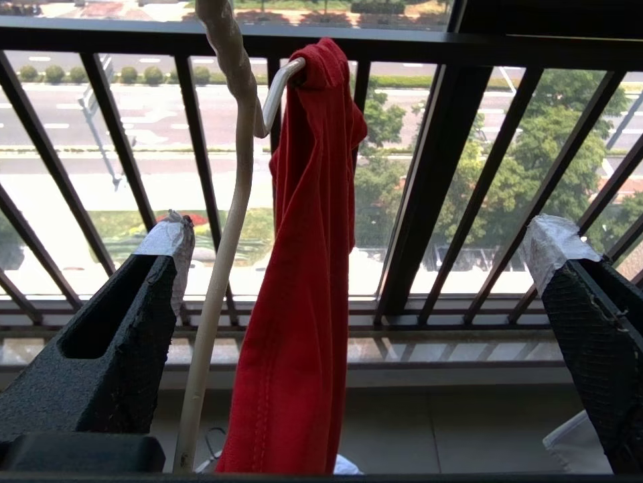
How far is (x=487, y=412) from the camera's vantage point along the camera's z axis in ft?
4.286

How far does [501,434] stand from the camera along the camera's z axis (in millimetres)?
1273

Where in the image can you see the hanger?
(228,236)

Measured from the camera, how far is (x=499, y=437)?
1.270 meters

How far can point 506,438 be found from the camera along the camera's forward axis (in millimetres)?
1268
